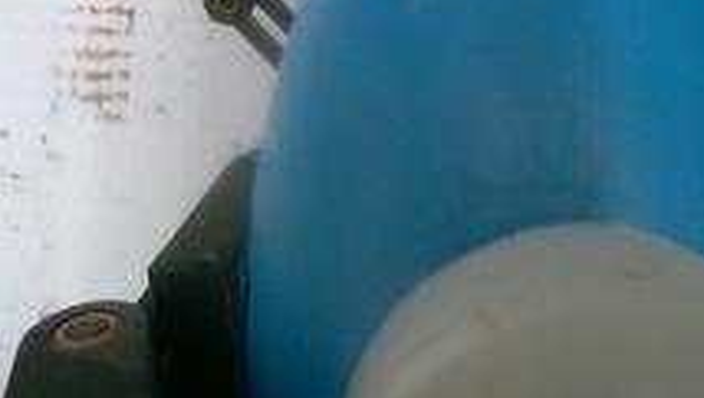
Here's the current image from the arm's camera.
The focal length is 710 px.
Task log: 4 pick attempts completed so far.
Q1. Camera-to-blue bottle located at x=521, y=80 range?
A1. 74 mm

Q2. How far does the camera sit from the surface at x=646, y=212?
A2. 70 mm

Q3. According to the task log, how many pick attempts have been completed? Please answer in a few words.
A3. 4 pick attempts

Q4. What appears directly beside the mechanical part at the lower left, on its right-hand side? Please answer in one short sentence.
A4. A large, smooth blue object appears directly beside it.

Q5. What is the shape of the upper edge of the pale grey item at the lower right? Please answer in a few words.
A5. A rounded, curved arc

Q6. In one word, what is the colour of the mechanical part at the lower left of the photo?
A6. Black

Q7. Is distance camera to the surface at x=643, y=80 smaller than 30 mm? Yes or no?
A7. No

